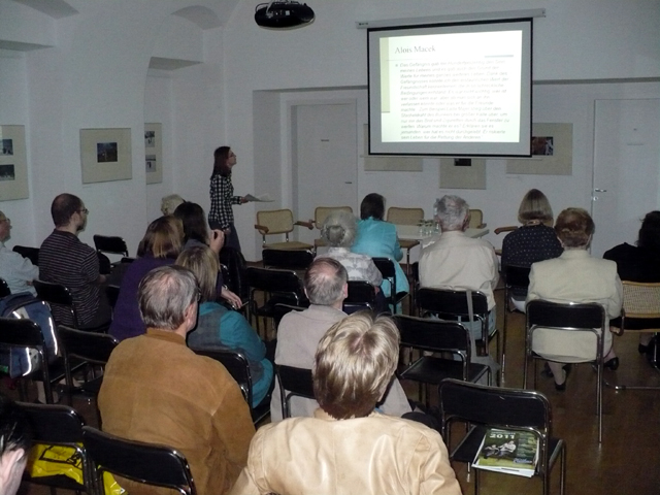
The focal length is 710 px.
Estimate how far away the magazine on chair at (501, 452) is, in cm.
285.9
